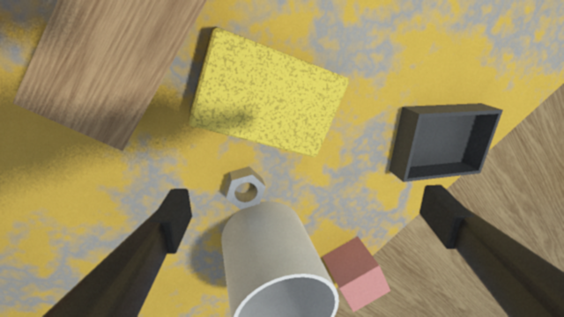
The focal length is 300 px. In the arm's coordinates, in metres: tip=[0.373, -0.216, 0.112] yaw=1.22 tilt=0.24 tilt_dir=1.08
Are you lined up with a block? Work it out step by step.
Block: at (105, 62)
Spot straight below the gripper: (248, 105)
Gap right in the image ≈ -0.085 m
Gap up in the image ≈ 0.037 m
Image right, in the arm's axes = (cos(yaw), sin(yaw)) = (cos(1.22), sin(1.22)) = (0.344, 0.939)
Image up, in the arm's axes = (-sin(yaw), cos(yaw)) = (-0.939, 0.344)
Move = gap right × image right + gap up × image up = -0.085 × (0.344, 0.939) + 0.037 × (-0.939, 0.344) = (-0.064, -0.067) m
Goal = tip + move = (0.373, -0.216) + (-0.064, -0.067) = (0.309, -0.283) m
Distance to move = √((-0.064)² + (-0.067)²) = 0.093 m
Lined up (within 0.02 m)? 0.093 ≥ 0.02, so no
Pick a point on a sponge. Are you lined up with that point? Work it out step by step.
Sponge: at (264, 95)
Spot straight below the gripper: (248, 105)
Gap right in the image ≈ 0.013 m
Gap up in the image ≈ 0.006 m
Image right, in the arm's axes = (cos(yaw), sin(yaw)) = (cos(1.22), sin(1.22)) = (0.344, 0.939)
Image up, in the arm's axes = (-sin(yaw), cos(yaw)) = (-0.939, 0.344)
Move = gap right × image right + gap up × image up = 0.013 × (0.344, 0.939) + 0.006 × (-0.939, 0.344) = (-0.001, 0.014) m
Goal = tip + move = (0.373, -0.216) + (-0.001, 0.014) = (0.372, -0.202) m
Distance to move = √((-0.001)² + 0.014²) = 0.014 m
Lined up (within 0.02 m)? 0.014 < 0.02, so yes
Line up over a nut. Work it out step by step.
Nut: at (248, 195)
Spot straight below the gripper: (248, 105)
Gap right in the image ≈ -0.003 m
Gap up in the image ≈ -0.094 m
Image right, in the arm's axes = (cos(yaw), sin(yaw)) = (cos(1.22), sin(1.22)) = (0.344, 0.939)
Image up, in the arm's axes = (-sin(yaw), cos(yaw)) = (-0.939, 0.344)
Move = gap right × image right + gap up × image up = -0.003 × (0.344, 0.939) + (-0.094) × (-0.939, 0.344) = (0.087, -0.035) m
Goal = tip + move = (0.373, -0.216) + (0.087, -0.035) = (0.460, -0.251) m
Distance to move = √(0.087² + (-0.035)²) = 0.094 m
Lined up to begin with (within 0.02 m)? 0.094 ≥ 0.02, so no
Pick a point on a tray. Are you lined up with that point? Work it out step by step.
Tray: at (442, 140)
Spot straight below the gripper: (248, 105)
Gap right in the image ≈ 0.211 m
Gap up in the image ≈ -0.063 m
Image right, in the arm's axes = (cos(yaw), sin(yaw)) = (cos(1.22), sin(1.22)) = (0.344, 0.939)
Image up, in the arm's axes = (-sin(yaw), cos(yaw)) = (-0.939, 0.344)
Move = gap right × image right + gap up × image up = 0.211 × (0.344, 0.939) + (-0.063) × (-0.939, 0.344) = (0.132, 0.176) m
Goal = tip + move = (0.373, -0.216) + (0.132, 0.176) = (0.505, -0.040) m
Distance to move = √(0.132² + 0.176²) = 0.220 m
Lined up (within 0.02 m)? 0.220 ≥ 0.02, so no
